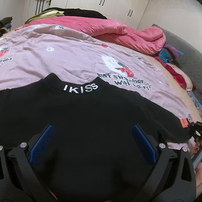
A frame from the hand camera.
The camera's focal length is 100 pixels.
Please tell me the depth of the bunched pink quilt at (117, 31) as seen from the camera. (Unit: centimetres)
68.5cm, roughly.
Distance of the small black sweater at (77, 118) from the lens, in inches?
It's about 6.8in away.
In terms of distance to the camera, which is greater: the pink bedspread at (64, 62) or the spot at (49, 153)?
My answer is the pink bedspread at (64, 62).
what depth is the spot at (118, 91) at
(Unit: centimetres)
Estimated at 27.0cm.
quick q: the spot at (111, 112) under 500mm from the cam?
Yep
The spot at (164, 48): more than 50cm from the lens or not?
Yep
